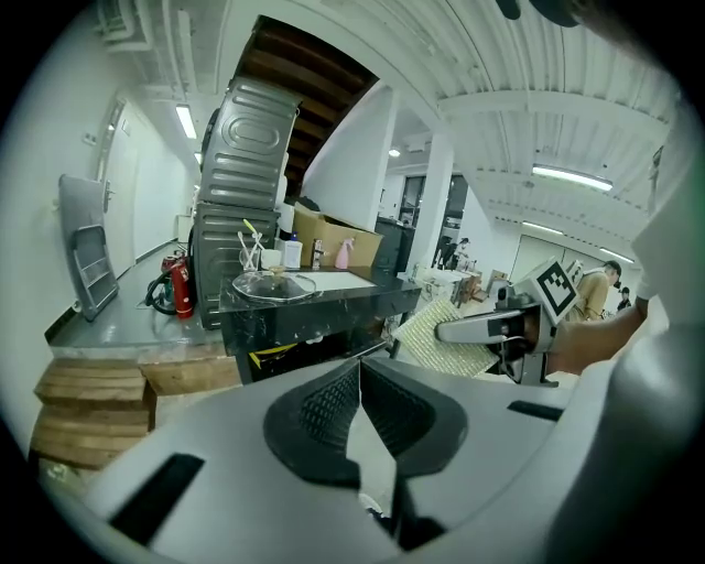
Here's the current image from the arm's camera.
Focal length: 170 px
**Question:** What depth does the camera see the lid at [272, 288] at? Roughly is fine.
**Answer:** around 54 cm

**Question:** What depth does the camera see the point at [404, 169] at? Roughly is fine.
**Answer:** around 490 cm

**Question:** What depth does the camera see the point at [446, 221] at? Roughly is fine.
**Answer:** around 503 cm

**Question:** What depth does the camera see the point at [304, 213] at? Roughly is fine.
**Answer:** around 120 cm

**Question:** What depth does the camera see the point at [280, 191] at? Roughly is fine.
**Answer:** around 100 cm

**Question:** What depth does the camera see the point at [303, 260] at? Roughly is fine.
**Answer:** around 108 cm

